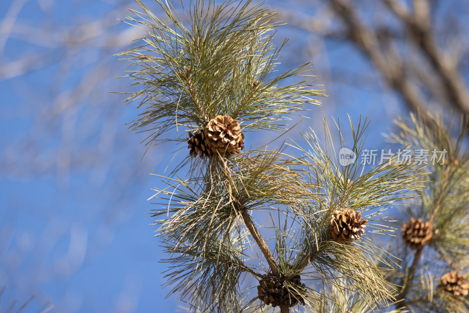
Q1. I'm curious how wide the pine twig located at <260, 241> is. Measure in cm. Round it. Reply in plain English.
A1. That'd be about 1 centimetre.

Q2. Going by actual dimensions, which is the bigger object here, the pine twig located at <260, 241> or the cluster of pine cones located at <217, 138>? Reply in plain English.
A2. In real life, the pine twig.

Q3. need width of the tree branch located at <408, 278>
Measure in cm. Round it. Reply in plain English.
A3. I'd say 1 centimetre.

